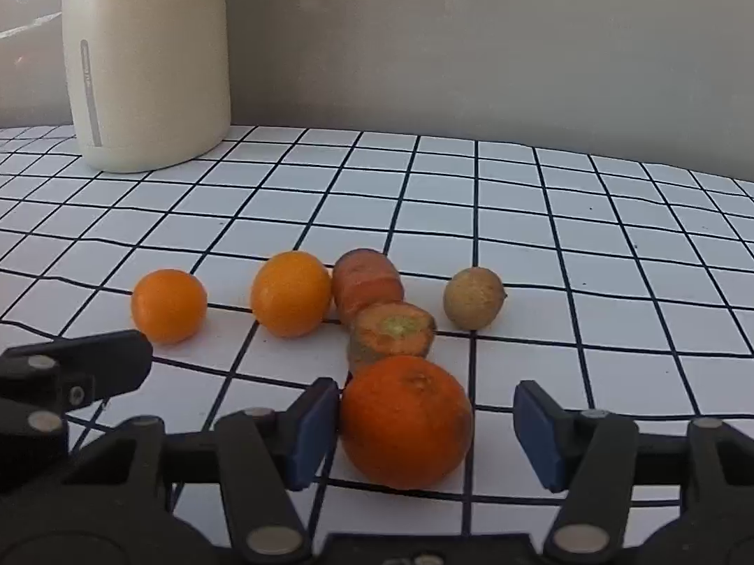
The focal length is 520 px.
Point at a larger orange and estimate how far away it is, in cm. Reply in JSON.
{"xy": [405, 413], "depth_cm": 12.7}
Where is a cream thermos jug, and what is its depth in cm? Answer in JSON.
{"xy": [145, 44], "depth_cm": 29.3}
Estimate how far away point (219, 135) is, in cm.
37.8
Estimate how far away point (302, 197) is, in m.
0.32
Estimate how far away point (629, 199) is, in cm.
35.6
